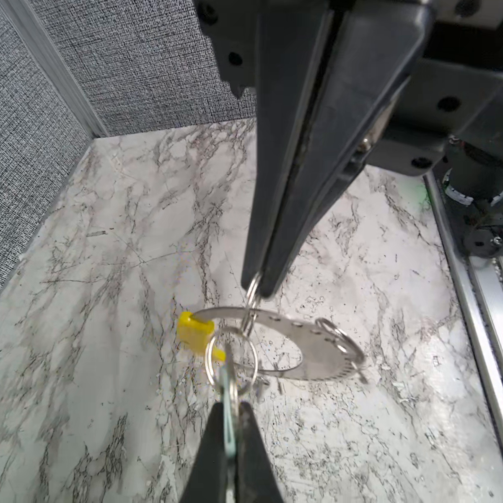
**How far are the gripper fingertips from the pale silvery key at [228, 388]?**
That's about 10 mm.

